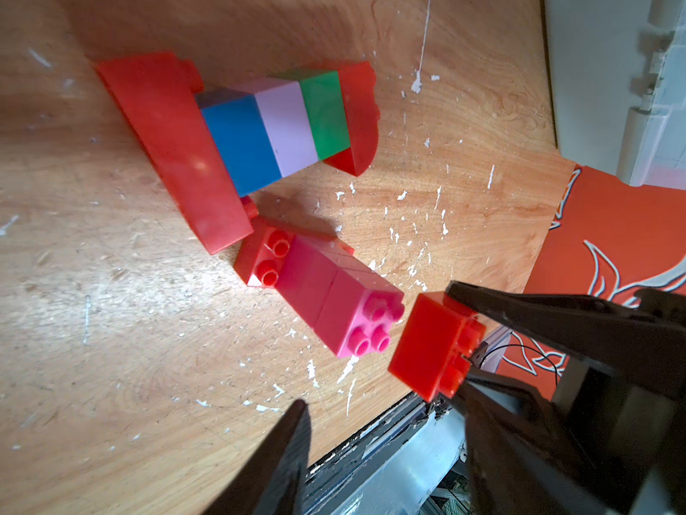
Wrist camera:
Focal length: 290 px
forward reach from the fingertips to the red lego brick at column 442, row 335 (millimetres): 23
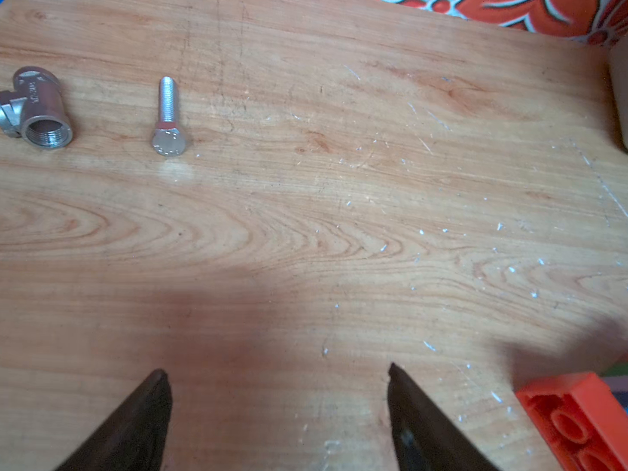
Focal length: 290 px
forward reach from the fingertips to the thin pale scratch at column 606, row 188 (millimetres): 165
